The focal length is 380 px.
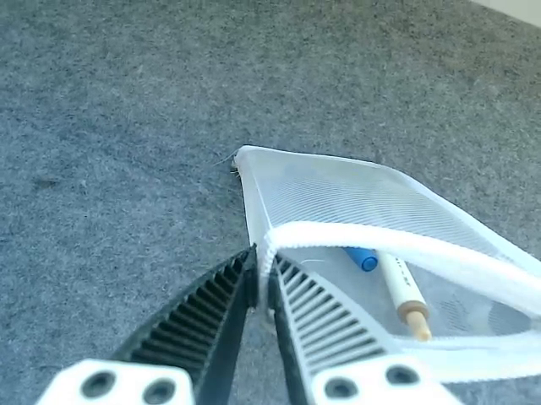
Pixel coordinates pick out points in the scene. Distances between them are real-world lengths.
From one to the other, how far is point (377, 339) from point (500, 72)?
37.7 cm

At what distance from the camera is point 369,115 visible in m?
0.338

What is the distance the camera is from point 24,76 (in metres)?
0.313

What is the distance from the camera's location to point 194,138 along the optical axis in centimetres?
31.4

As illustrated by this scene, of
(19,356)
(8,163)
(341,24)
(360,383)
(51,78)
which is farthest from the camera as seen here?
(341,24)

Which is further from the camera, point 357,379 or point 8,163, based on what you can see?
point 8,163

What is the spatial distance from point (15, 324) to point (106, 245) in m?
0.077

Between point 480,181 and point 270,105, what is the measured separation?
193 mm

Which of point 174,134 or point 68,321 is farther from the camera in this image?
point 174,134

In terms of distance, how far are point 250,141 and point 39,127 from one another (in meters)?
0.166

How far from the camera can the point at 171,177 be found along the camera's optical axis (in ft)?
0.990

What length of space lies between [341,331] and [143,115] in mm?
274

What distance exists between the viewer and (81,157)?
0.298 meters

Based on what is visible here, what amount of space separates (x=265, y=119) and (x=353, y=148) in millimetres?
80

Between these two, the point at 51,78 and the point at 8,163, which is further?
the point at 51,78

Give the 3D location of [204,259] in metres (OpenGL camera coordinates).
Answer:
(-0.050, -0.042, -0.286)

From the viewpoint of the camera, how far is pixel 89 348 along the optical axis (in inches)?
10.24

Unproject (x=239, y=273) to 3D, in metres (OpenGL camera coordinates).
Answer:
(-0.010, -0.023, -0.126)

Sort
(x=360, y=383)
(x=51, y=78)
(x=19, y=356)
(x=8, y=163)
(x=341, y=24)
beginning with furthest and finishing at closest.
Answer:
(x=341, y=24) → (x=51, y=78) → (x=8, y=163) → (x=19, y=356) → (x=360, y=383)

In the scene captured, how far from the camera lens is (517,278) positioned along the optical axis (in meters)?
0.131

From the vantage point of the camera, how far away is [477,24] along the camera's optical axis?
1.251ft

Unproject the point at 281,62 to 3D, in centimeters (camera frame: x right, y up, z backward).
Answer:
(0.9, 12.6, -34.4)

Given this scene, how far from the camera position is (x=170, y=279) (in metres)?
0.279
